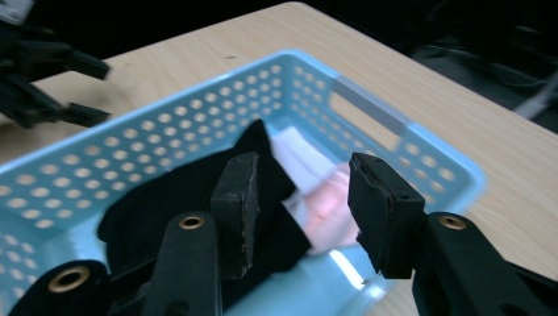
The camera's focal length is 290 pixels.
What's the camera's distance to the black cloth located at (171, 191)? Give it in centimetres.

24.6 cm.

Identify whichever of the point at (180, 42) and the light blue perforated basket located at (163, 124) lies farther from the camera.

The point at (180, 42).

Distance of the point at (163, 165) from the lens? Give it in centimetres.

27.2 cm.

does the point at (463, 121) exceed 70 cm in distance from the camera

No.

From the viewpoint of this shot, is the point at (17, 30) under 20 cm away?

No.

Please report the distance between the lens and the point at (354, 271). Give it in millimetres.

228 mm.

